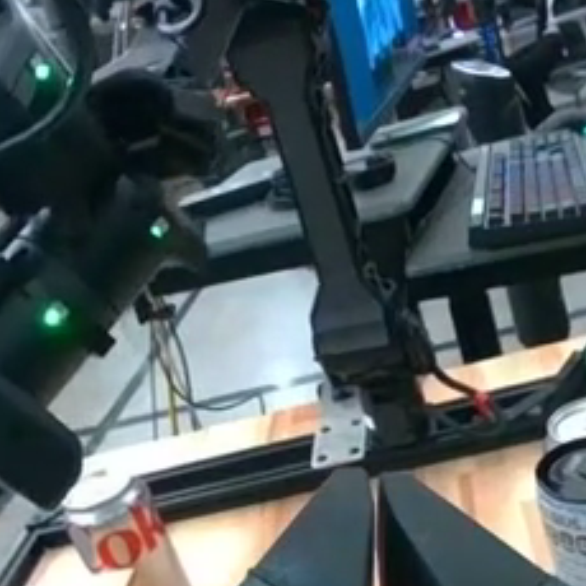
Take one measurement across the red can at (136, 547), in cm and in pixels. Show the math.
Real size ≈ 5.8 cm
Opposite edges: (92, 567), (166, 534)
Size in pixels = sqrt((166 - 92)^2 + (567 - 534)^2) = 81 px
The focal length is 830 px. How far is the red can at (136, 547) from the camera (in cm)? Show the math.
Distance = focal length * real size / size in pixels = 830 * 5.8 / 81 = 59.4 cm
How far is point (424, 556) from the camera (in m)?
0.079
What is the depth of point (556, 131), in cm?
136.7
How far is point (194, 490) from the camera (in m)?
0.781
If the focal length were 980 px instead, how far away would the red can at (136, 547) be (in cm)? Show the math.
Distance = focal length * real size / size in pixels = 980 * 5.8 / 81 = 70.2 cm
